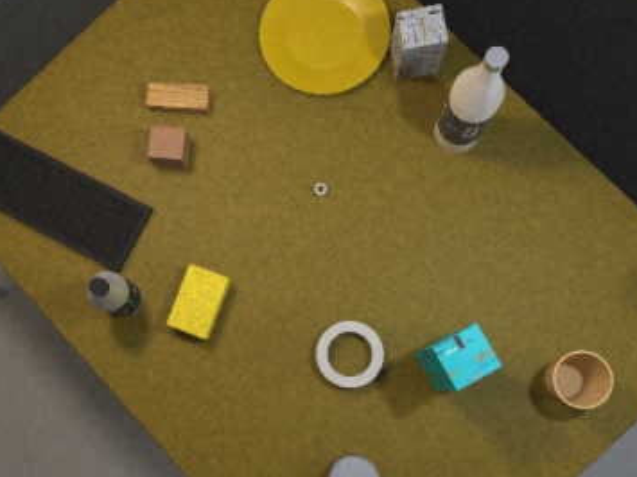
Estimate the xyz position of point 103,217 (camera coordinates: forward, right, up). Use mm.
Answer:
(1326, -383, 38)

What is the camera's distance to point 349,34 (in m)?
1.403

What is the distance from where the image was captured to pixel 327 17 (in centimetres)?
141.0

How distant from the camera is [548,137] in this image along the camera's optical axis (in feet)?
4.496

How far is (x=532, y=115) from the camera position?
1378 millimetres

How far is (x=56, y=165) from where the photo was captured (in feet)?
4.412

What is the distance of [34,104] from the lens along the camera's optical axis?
1.385 m

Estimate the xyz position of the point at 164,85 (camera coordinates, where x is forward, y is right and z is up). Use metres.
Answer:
(1.361, -0.277, 0.273)

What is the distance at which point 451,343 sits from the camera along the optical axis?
1.110 metres

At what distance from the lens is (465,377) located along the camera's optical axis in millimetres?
1101

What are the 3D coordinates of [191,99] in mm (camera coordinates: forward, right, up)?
(1355, -228, 246)

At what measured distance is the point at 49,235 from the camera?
1324mm
